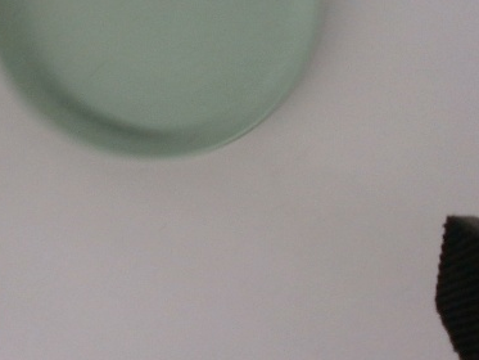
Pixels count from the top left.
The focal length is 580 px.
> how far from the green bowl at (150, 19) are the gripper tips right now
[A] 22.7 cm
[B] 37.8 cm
[A]
